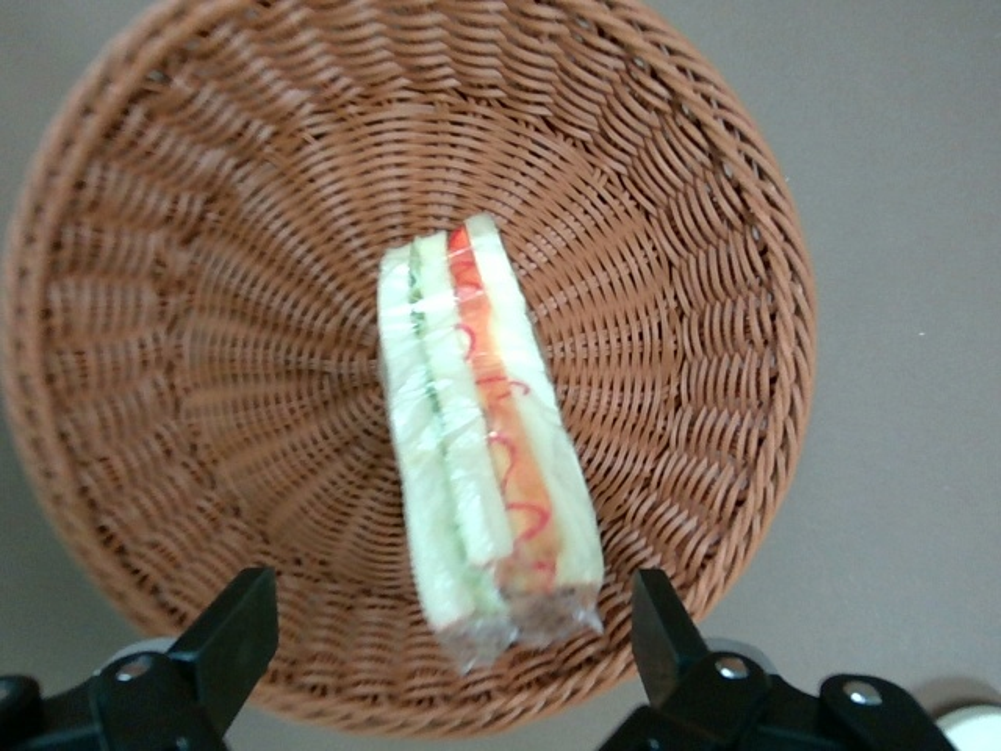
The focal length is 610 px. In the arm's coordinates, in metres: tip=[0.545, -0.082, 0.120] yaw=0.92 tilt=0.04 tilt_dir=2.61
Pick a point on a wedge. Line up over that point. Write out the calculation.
Wedge: at (477, 487)
Spot straight below the gripper: (459, 577)
Gap right in the picture ≈ 0.006 m
Gap up in the picture ≈ 0.026 m
Picture right, in the arm's axes = (cos(yaw), sin(yaw)) = (cos(0.92), sin(0.92)) = (0.606, 0.796)
Picture up, in the arm's axes = (-sin(yaw), cos(yaw)) = (-0.796, 0.606)
Move = gap right × picture right + gap up × picture up = 0.006 × (0.606, 0.796) + 0.026 × (-0.796, 0.606) = (-0.017, 0.021) m
Target = tip + move = (0.545, -0.082) + (-0.017, 0.021) = (0.528, -0.061) m
Distance to move = √((-0.017)² + 0.021²) = 0.027 m
Lined up to begin with (within 0.02 m)? 0.027 ≥ 0.02, so no
